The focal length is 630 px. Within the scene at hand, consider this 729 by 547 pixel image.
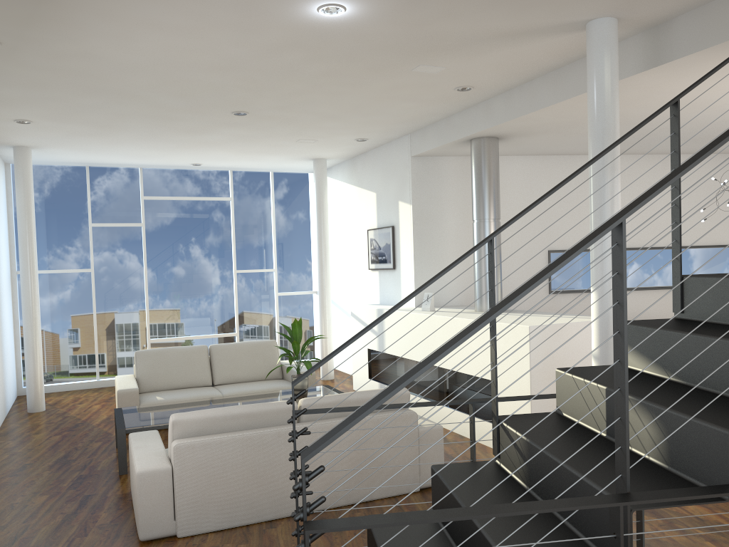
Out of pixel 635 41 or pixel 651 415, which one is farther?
pixel 635 41

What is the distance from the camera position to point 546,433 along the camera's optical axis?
2094 millimetres

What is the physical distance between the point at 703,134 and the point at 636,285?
158cm

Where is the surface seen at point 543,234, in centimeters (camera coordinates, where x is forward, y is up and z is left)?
(586, 51, -166)

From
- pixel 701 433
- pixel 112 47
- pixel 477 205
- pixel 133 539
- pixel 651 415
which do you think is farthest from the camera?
pixel 477 205

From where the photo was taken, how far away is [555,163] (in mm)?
5853

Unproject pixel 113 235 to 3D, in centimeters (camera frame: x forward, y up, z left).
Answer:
(696, 60, 277)

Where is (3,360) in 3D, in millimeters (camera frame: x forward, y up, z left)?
(5662, -628, 3235)

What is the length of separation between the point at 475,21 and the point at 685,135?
2.90m

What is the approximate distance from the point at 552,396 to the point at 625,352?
3.52 ft

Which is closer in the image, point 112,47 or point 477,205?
point 112,47

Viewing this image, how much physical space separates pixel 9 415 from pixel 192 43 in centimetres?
411

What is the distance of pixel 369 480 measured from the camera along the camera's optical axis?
331 cm

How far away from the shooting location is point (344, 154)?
6632 millimetres

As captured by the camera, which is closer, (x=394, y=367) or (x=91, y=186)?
(x=394, y=367)

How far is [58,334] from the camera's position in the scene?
6757 mm

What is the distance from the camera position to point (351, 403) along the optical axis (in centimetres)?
332

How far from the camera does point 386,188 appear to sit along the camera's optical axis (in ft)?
20.1

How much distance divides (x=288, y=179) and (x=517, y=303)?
3376 millimetres

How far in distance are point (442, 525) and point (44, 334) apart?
5834 mm

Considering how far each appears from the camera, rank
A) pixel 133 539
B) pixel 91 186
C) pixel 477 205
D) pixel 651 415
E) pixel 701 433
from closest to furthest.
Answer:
1. pixel 701 433
2. pixel 651 415
3. pixel 133 539
4. pixel 477 205
5. pixel 91 186

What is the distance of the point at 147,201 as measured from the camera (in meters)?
7.09

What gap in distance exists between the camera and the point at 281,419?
3.19 meters
